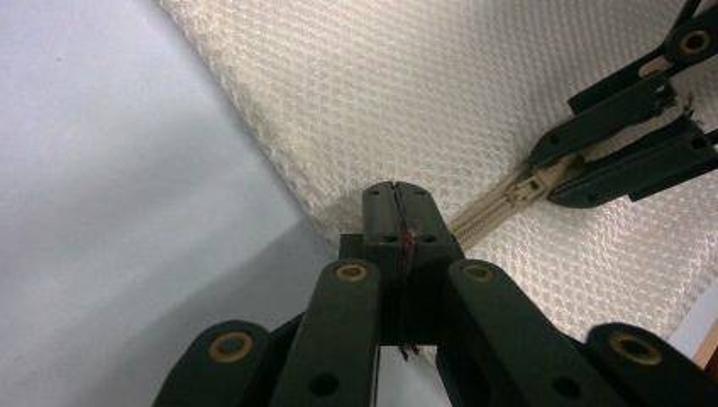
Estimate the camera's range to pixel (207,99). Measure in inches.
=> It's 4.5in away.
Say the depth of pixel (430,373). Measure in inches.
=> It's 4.4in away.
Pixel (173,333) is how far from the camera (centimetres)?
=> I'd say 9.8cm.
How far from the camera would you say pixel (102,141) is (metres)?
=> 0.104m from the camera.
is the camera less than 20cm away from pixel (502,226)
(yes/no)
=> yes
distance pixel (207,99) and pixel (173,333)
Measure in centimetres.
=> approx 6.9cm
